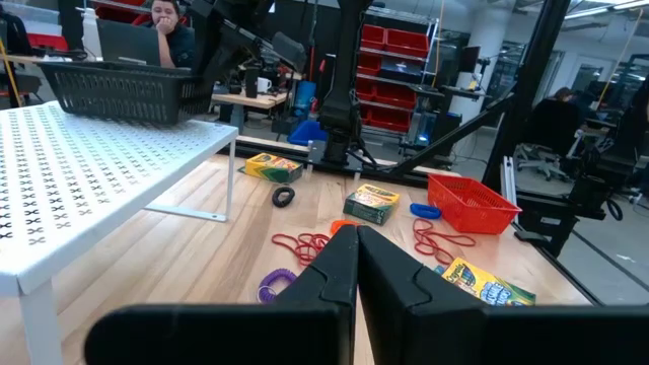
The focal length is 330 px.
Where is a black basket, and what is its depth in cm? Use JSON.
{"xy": [106, 90], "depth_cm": 34.2}
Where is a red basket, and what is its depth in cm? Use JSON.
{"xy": [479, 212], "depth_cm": 55.2}
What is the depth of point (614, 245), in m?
2.599
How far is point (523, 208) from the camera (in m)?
0.744
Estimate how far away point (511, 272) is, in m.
0.471
